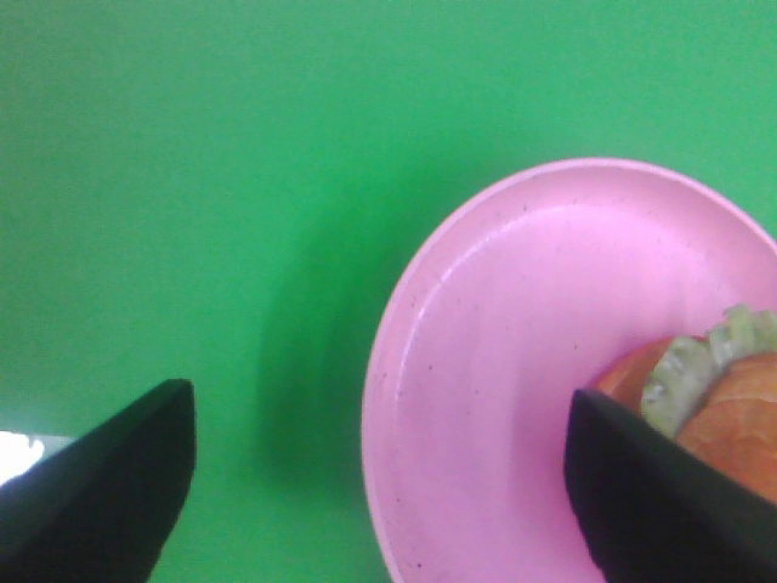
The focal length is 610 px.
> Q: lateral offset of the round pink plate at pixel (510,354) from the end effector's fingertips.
Something like 0.046 meters right.
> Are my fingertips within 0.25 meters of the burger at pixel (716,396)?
Yes.
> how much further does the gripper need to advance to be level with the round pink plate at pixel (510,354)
0.120 meters along the approach axis.
